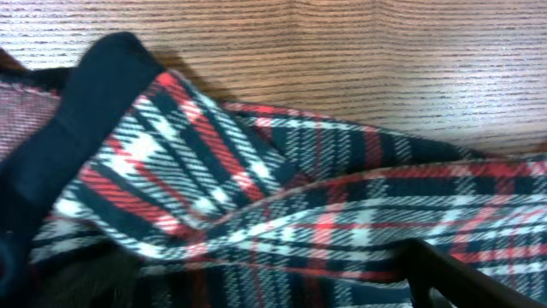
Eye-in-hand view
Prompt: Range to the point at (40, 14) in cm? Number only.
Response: 9.9

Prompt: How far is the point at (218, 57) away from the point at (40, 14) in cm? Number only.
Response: 6.4

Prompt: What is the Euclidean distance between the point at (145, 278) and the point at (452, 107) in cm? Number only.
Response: 14.8

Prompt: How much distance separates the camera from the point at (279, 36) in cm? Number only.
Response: 11.3

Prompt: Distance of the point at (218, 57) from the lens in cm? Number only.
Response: 11.0

